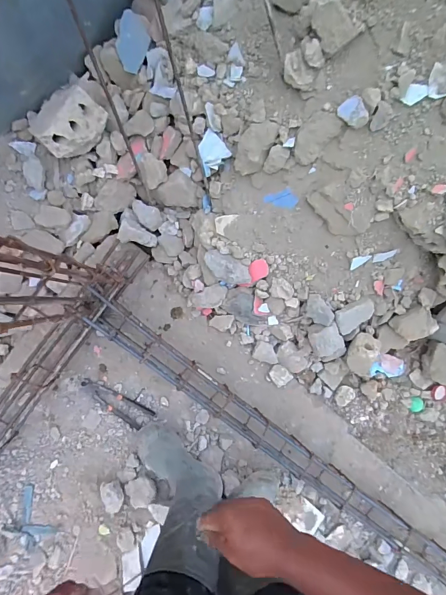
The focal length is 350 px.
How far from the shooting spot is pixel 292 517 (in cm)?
98.2

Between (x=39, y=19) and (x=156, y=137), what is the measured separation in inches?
13.05

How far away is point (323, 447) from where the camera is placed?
1042 mm

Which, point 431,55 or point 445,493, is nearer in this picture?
point 431,55

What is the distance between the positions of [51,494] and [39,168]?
2.819ft

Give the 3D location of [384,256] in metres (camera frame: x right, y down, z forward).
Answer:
(0.398, -0.102, 0.866)

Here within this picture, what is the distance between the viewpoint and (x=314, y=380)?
1.043 metres

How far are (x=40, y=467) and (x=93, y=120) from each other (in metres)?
0.904

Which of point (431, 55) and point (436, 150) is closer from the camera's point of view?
point (431, 55)

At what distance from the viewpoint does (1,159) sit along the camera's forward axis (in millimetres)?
928

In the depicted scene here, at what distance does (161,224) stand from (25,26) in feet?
1.695

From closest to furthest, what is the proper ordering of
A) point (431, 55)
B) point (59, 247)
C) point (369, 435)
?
point (431, 55) → point (59, 247) → point (369, 435)

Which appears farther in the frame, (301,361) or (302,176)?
(301,361)

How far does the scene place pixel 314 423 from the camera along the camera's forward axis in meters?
1.043

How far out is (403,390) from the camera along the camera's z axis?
109.9 centimetres

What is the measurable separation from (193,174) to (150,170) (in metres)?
0.115

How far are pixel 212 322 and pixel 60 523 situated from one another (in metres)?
0.648

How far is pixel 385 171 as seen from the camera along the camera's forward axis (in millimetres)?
740

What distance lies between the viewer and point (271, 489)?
3.006 ft

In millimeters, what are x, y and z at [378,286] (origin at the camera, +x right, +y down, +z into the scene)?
(408, -30, 921)

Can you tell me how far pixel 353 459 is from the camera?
3.494ft

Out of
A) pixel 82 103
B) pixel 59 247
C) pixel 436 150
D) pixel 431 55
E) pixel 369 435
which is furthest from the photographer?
pixel 369 435

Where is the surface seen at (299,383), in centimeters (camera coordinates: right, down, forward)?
(22.5, 25.5, 103.7)
